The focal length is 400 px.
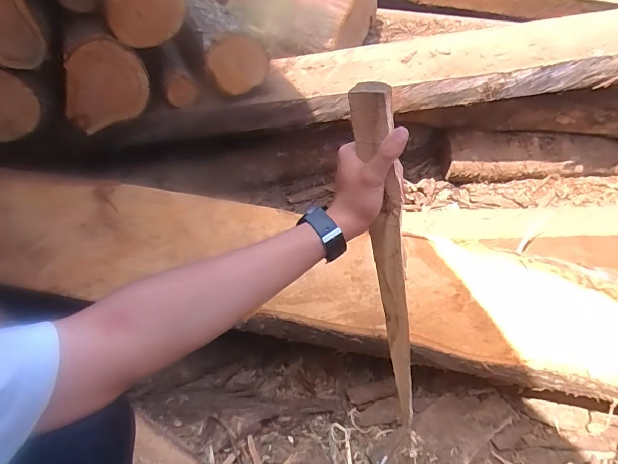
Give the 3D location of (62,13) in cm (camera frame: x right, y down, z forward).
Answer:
(-68.1, -60.3, 109.5)

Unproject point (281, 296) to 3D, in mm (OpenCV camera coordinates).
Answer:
(-59, 139, 851)

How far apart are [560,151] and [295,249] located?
62.20 inches

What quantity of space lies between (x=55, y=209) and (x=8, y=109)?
1.269 ft

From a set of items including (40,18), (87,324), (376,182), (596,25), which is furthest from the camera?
(596,25)

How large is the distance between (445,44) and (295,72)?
52.0 centimetres

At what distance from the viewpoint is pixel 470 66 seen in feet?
4.107

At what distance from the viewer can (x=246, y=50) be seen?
1.150m

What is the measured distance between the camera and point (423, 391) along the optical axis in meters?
1.006

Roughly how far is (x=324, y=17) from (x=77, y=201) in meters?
1.074

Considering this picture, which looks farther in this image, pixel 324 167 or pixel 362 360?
pixel 324 167

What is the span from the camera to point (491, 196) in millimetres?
1537

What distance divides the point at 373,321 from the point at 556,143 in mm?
1243

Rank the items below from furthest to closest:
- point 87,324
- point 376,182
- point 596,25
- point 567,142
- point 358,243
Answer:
point 567,142 → point 596,25 → point 358,243 → point 376,182 → point 87,324

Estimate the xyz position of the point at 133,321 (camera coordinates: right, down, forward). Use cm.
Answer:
(-15.9, 8.1, 35.8)

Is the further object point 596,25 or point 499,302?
point 596,25

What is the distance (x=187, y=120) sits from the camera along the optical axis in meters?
1.305

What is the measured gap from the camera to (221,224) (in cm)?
91.6

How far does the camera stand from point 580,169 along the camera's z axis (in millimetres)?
1600

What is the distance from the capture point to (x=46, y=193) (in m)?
0.954

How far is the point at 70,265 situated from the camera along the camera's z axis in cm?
92.9

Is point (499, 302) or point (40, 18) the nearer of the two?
point (499, 302)

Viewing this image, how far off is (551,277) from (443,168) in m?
0.786
